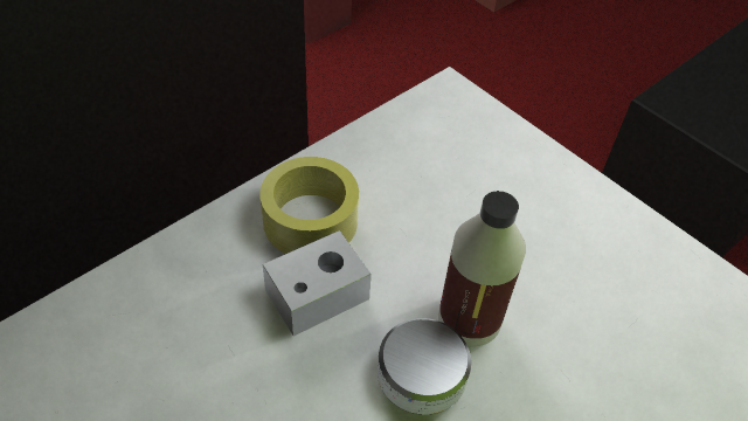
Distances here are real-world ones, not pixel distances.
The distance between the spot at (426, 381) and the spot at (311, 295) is 13.4 cm.
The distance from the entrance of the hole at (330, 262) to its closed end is 2.1 cm.
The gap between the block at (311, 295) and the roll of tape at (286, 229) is 0.6 cm.
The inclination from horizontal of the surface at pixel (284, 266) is 0°.
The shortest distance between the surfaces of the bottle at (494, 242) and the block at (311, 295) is 7.1 cm.
